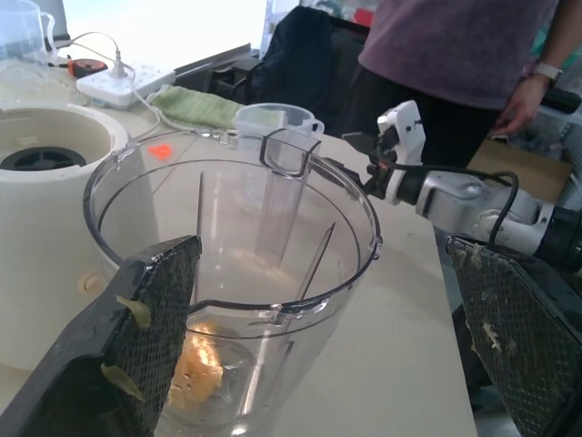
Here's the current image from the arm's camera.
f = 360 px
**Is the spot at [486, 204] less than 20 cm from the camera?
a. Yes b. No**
b.

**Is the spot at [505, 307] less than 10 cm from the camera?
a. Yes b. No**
a.

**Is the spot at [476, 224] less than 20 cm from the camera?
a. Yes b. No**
b.

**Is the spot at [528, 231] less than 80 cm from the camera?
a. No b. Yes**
b.

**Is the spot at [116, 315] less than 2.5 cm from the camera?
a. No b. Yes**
a.

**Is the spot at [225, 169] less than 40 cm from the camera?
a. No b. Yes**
b.

